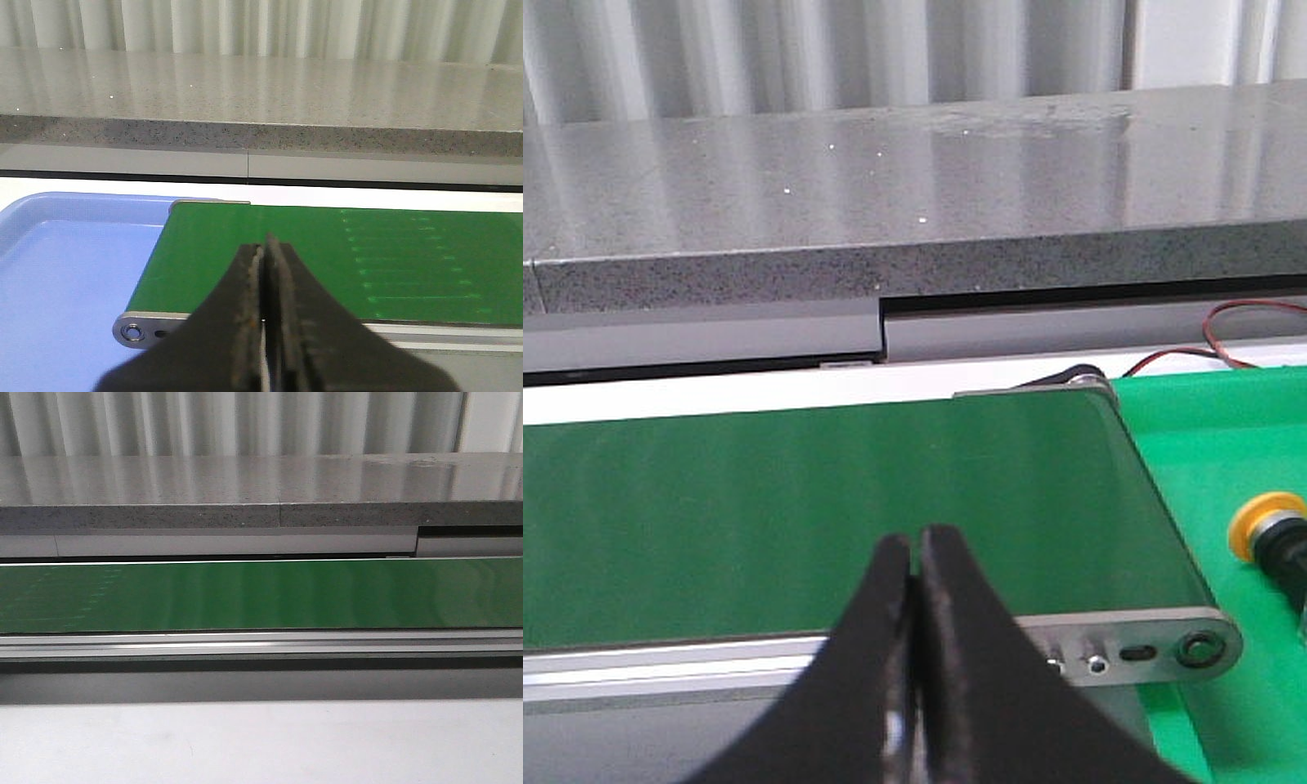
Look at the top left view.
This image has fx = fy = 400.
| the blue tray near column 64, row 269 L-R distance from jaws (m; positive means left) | 0.190 |
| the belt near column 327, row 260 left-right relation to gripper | right |
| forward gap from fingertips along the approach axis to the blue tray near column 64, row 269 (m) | 0.249 |
